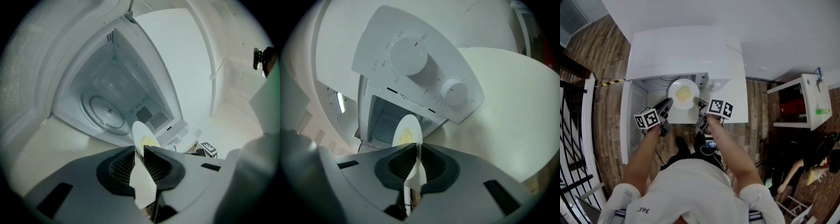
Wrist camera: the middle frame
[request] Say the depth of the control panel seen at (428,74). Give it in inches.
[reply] 2.9 in
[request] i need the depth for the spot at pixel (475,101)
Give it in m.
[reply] 0.111 m
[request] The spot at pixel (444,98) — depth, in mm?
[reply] 89 mm
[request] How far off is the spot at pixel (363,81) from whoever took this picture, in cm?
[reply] 9.6 cm
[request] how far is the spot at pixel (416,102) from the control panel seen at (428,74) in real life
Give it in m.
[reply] 0.074 m
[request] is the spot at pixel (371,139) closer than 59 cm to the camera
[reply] Yep
